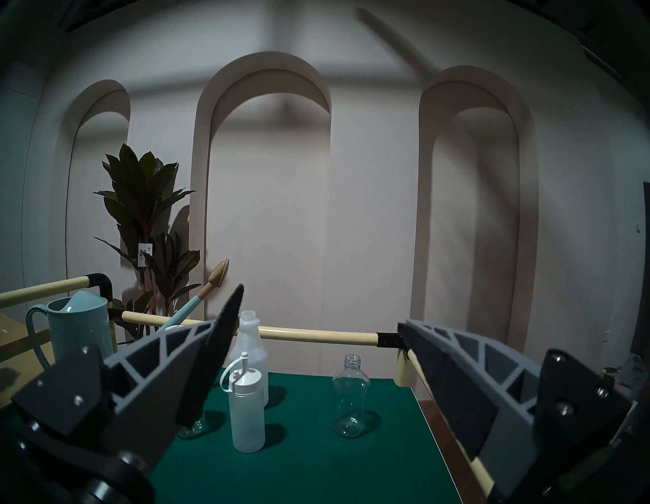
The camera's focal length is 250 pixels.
| depth excess of the spot at pixel [223, 162] over the spot at pixel [161, 450] | 150 cm |
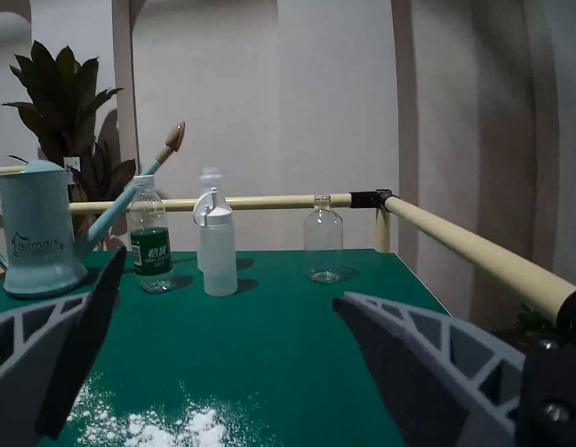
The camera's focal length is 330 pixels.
| depth excess of the spot at pixel [466, 309] over the spot at pixel [210, 271] | 135 cm |
